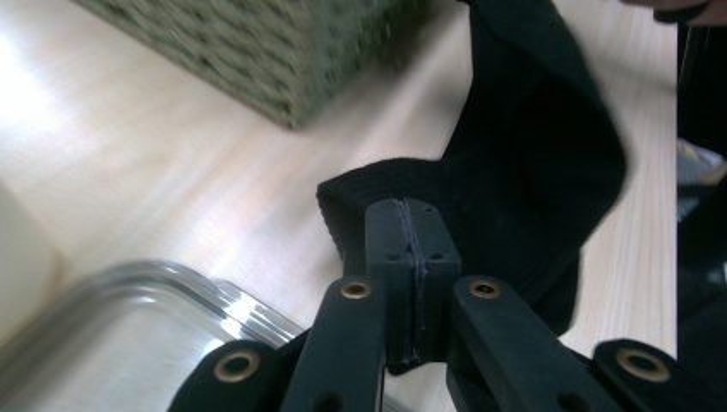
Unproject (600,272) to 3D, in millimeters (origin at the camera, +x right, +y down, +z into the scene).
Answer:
(116, 32, 181)

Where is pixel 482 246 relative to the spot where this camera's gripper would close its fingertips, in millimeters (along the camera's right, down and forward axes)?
(37, 8, 33)

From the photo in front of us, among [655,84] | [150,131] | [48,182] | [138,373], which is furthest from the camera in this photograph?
[655,84]

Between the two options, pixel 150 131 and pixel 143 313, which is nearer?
pixel 143 313

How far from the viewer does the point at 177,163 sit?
160 mm

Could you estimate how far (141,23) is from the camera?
180mm

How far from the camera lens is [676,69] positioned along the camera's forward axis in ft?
1.03

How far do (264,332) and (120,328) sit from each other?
0.152ft

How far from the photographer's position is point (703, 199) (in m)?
0.37

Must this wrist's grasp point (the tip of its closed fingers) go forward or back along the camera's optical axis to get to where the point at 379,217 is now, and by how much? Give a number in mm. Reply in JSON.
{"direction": "back", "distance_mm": 19}

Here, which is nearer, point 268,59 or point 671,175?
point 268,59

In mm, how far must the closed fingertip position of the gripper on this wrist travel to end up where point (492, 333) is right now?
56

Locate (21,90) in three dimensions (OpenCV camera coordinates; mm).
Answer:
(-149, -51, 161)

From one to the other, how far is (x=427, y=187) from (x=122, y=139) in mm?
133

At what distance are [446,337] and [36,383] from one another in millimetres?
121

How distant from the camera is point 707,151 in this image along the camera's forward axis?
124.4 cm

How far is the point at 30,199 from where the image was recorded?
0.14 metres

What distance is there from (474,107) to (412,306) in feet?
0.55

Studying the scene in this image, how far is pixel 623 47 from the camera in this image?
0.31m

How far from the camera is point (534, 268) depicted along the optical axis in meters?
0.14

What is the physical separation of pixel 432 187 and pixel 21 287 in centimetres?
14.5

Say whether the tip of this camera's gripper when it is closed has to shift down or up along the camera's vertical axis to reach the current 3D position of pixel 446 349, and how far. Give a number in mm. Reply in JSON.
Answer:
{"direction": "down", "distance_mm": 23}

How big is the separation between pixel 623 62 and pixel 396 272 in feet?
1.07

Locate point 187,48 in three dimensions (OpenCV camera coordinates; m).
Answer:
(-0.084, -0.075, 0.176)

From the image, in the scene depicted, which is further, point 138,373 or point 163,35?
point 163,35

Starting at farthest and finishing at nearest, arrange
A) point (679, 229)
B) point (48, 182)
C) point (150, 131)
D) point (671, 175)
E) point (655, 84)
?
point (679, 229) → point (655, 84) → point (671, 175) → point (150, 131) → point (48, 182)

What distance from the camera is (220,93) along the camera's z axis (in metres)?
0.18
